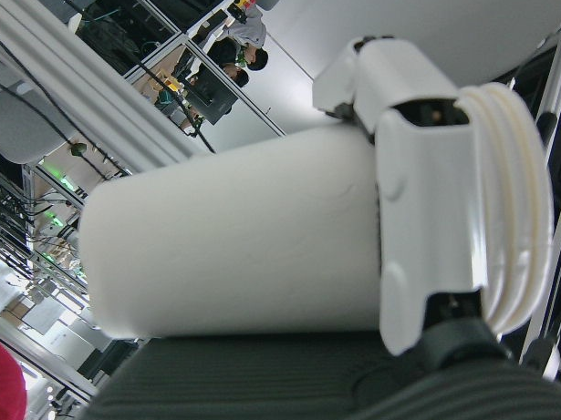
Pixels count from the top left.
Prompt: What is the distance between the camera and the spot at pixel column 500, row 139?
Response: Roughly 94 millimetres from the viewpoint.

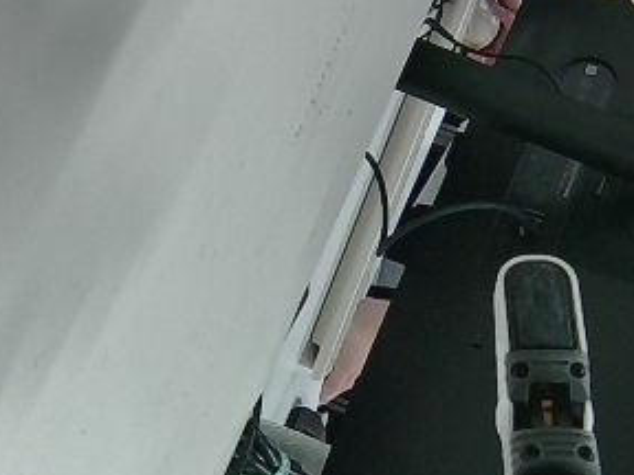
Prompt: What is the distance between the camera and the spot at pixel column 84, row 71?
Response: Roughly 252 millimetres from the viewpoint.

